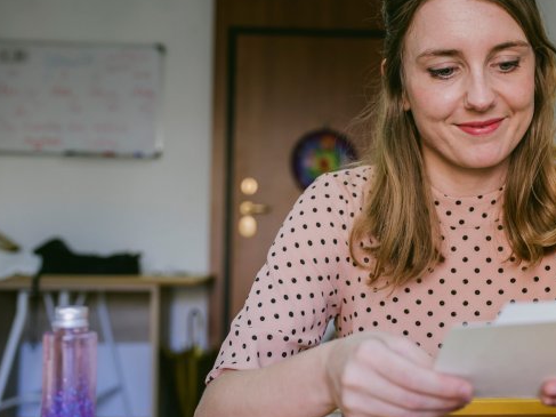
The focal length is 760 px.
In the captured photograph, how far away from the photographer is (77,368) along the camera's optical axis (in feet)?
2.72

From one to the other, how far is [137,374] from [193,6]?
1975 millimetres

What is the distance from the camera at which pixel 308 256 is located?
1.12 metres

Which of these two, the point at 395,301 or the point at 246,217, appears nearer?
the point at 395,301

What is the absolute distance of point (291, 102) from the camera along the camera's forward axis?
4073 millimetres

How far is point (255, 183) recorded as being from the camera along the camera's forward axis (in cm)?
405

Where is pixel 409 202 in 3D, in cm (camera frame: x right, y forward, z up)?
(20, 114, 1)

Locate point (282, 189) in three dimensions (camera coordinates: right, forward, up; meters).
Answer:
(0.03, 4.05, 0.10)

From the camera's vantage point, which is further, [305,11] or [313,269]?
[305,11]

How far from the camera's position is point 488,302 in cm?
112

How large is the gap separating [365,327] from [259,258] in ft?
9.52

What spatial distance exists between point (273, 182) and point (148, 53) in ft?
3.14

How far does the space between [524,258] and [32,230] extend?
3394 mm

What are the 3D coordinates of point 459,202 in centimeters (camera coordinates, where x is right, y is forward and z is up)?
(28, 116, 1)

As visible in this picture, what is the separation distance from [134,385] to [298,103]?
5.63 feet

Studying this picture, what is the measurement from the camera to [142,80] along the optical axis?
13.4ft

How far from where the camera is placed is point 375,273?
1135 millimetres

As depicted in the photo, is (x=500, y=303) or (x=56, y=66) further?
(x=56, y=66)

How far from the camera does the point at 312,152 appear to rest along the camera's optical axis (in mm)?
4040

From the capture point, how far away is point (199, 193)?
4109 mm

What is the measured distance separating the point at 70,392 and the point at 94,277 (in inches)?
106
